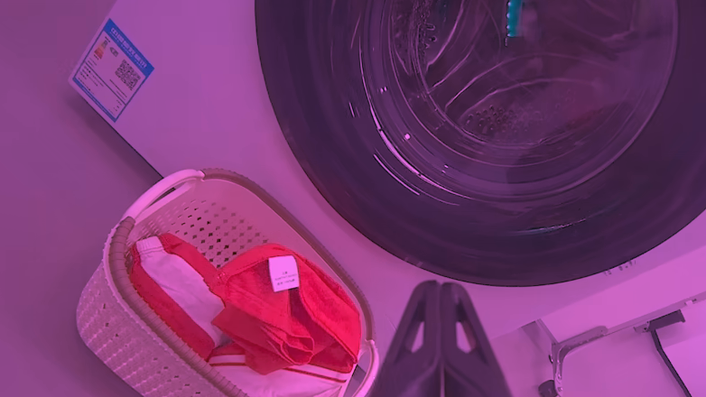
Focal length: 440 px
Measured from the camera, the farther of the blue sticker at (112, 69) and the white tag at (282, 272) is the blue sticker.
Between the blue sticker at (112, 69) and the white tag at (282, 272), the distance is 0.367 meters.
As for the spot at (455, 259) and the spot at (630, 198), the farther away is the spot at (455, 259).
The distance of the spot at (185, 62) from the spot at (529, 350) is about 1.188 meters.
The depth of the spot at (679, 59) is 0.367 meters.
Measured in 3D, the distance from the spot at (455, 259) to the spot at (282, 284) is 0.202 meters.
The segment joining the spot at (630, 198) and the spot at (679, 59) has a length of 0.138 meters.
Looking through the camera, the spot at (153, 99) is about 0.597 meters away.
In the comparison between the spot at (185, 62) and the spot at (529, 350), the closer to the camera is the spot at (185, 62).
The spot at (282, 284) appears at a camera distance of 0.414 meters.
